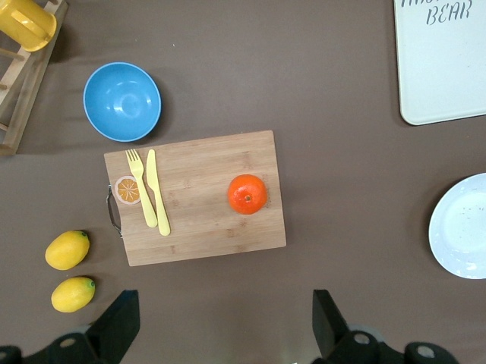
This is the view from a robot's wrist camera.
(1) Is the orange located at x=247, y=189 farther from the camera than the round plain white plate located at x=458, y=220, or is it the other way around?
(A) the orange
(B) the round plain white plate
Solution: B
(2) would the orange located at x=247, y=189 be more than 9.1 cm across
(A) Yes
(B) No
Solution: B
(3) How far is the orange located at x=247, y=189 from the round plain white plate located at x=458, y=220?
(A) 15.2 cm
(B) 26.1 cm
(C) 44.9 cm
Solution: C
